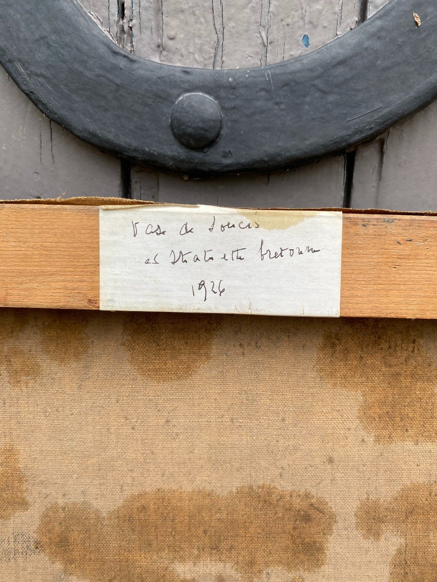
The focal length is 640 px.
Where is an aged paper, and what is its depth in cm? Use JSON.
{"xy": [220, 261], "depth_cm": 27.2}
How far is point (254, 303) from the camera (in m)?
0.274
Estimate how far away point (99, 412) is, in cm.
30.7
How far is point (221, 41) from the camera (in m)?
0.299
